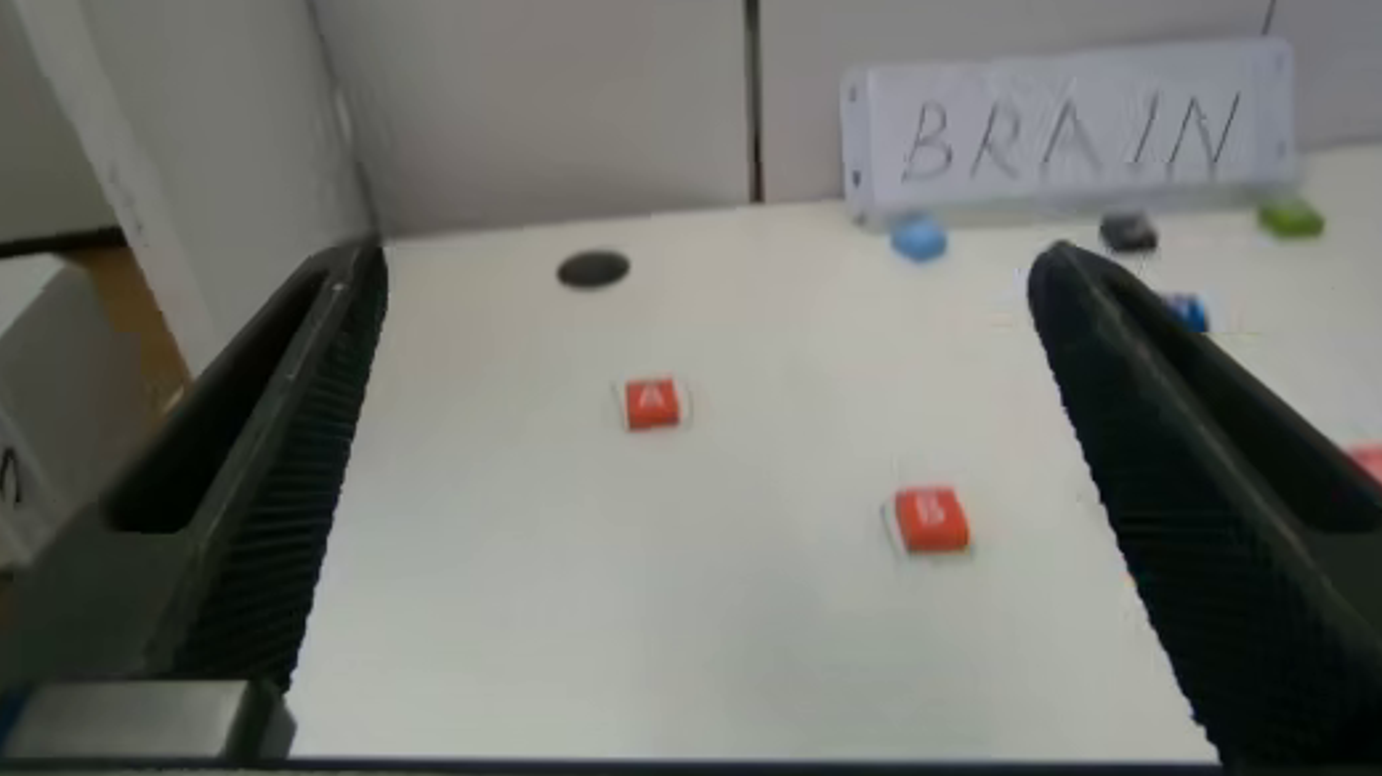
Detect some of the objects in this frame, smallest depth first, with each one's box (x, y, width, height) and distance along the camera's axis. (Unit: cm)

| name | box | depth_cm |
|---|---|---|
| red block | [893, 486, 77, 67] | 42.7 |
| red block | [625, 377, 58, 54] | 52.2 |
| blue object | [1161, 295, 48, 40] | 54.8 |
| green object | [1257, 199, 69, 40] | 62.3 |
| small black object | [1100, 213, 59, 39] | 62.8 |
| blue object | [890, 218, 56, 45] | 64.5 |
| white sign | [842, 37, 455, 186] | 67.0 |
| small black object | [558, 250, 72, 40] | 68.1 |

